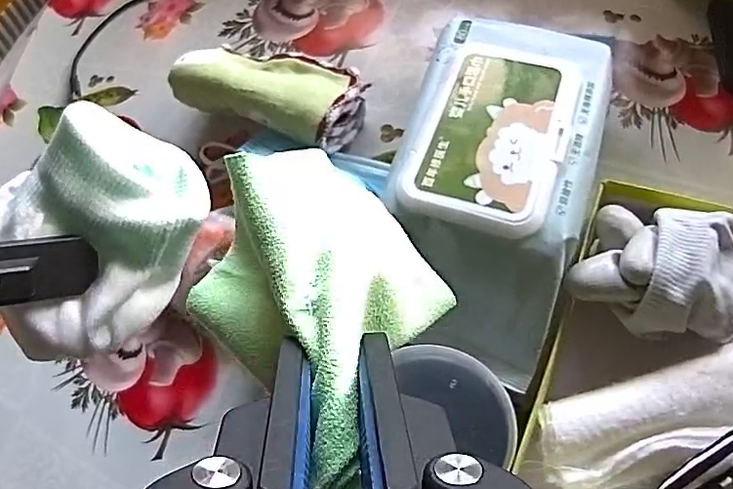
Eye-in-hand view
Can you tell me if the rolled green cloth at (260, 92) is right or left of the grey sock in this shot?
1: right 2: left
2
Relative to the white roll at (650, 404), where is the grey sock at (679, 267) along the camera's left/right, up/down and forward/back axes?
1: right 0.4in, up 2.2in, forward 0.1in 2: right 0.4in, down 2.2in, forward 0.1in
1
With the green towel at (318, 258) as the destination, does the white roll travel closer to the camera or farther from the camera?
1: closer 2: farther
1
With respect to the rolled green cloth at (260, 92), where is the grey sock in depth from the camera: farther or closer?
1: closer 2: farther
1
Which direction, right or left, would a robot push the green towel at (318, 258) to get it to the grey sock?
1: left 2: right
2
